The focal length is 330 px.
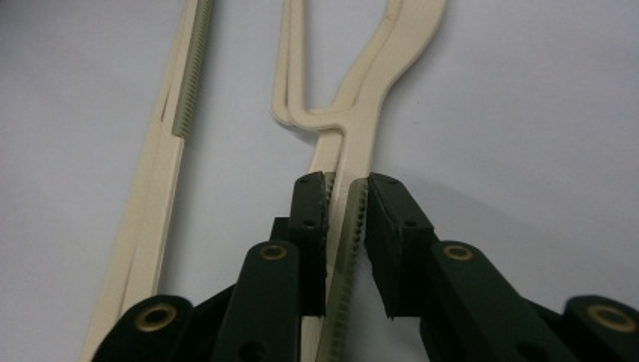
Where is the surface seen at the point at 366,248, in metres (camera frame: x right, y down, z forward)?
(0.013, 0.019, 0.091)

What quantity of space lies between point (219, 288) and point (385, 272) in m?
0.051

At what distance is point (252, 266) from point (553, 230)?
92mm

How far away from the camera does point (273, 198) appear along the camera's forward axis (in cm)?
12.0

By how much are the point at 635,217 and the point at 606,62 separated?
5.7 centimetres

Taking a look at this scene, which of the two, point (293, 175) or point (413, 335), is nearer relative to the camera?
point (413, 335)

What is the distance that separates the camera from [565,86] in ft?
0.380

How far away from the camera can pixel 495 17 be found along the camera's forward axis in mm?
133

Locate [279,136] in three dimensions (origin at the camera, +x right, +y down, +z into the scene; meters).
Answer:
(-0.016, -0.018, 0.134)

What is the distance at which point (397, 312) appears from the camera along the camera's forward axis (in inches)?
2.94

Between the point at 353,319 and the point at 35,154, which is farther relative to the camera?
the point at 35,154

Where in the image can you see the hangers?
[392,46]

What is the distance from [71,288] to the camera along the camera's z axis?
0.427 ft

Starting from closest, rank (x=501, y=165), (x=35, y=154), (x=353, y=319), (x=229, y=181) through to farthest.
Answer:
(x=353, y=319) < (x=501, y=165) < (x=229, y=181) < (x=35, y=154)

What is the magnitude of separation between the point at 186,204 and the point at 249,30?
0.304 feet

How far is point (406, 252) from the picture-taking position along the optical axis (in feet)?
0.230

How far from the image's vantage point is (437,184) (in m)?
0.113

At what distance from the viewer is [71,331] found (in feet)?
0.403
